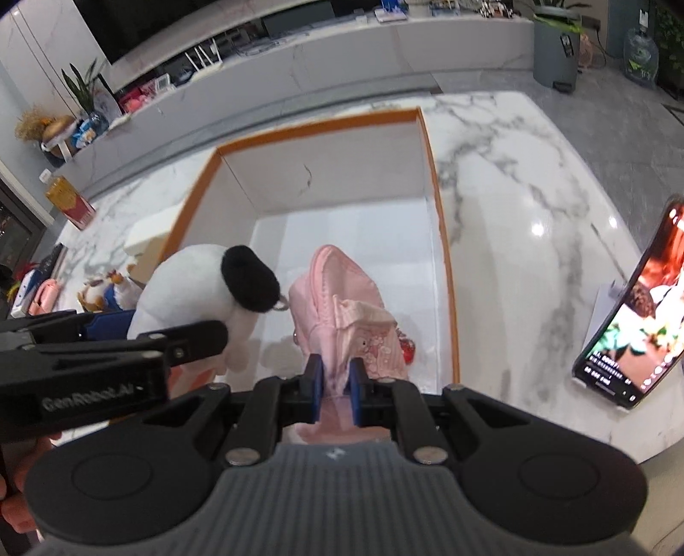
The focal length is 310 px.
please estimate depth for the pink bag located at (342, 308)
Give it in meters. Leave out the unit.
0.147
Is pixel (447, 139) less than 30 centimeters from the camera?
No
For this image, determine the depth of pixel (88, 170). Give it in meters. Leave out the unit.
1.822
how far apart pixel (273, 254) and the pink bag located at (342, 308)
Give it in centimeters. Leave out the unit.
23.3
